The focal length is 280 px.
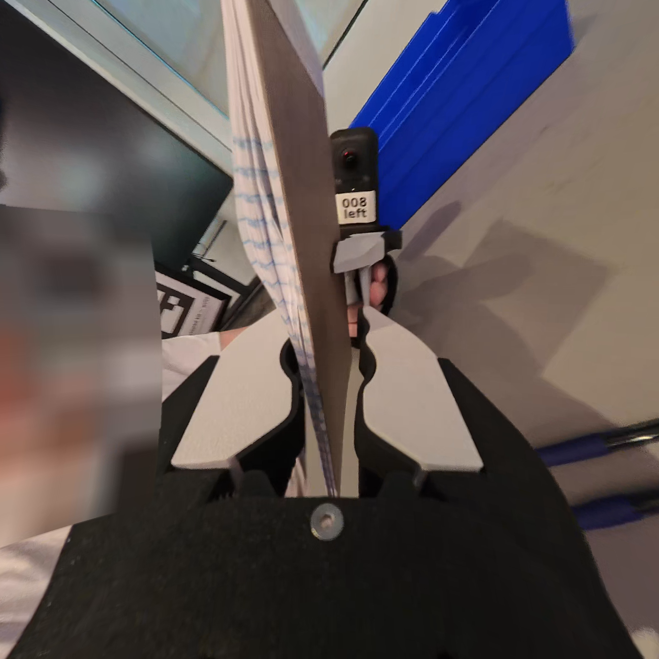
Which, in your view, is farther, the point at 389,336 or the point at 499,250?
the point at 499,250

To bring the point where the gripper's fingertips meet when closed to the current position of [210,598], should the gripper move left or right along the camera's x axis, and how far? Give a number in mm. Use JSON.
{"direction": "left", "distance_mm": 17}

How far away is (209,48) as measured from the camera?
206.8 cm

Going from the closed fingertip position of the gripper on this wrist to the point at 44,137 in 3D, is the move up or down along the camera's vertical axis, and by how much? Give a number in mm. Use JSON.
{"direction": "up", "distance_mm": 861}

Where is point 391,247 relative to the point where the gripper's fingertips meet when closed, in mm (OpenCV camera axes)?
(49, -53, 72)

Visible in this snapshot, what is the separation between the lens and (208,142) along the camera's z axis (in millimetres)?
2225

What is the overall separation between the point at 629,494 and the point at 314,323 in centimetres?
18.2

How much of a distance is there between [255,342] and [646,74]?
1.244 feet

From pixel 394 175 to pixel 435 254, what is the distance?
11.6 centimetres

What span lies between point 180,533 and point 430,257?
338mm

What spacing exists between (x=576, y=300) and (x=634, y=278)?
0.030 metres

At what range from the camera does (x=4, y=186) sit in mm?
1364

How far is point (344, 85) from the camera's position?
222.8cm

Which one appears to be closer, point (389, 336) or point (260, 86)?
point (260, 86)

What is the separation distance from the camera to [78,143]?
1.283m

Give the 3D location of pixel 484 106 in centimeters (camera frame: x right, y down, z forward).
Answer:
(17.7, -25.4, 31.6)

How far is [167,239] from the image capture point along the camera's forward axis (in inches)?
63.76

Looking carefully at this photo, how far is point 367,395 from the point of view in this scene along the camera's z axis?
7.9cm

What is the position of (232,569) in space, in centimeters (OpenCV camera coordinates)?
(-1.5, 3.7, 4.3)

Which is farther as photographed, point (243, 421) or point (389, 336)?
point (389, 336)

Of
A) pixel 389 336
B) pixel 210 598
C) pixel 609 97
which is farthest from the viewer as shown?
pixel 609 97

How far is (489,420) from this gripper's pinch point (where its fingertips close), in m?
0.089

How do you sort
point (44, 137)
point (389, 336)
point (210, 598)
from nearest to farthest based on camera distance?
point (210, 598)
point (389, 336)
point (44, 137)

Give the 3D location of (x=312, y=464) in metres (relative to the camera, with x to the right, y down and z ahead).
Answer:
(-0.021, 0.161, 0.329)

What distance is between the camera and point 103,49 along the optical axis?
1905mm

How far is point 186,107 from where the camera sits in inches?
87.78

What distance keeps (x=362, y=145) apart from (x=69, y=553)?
287 mm
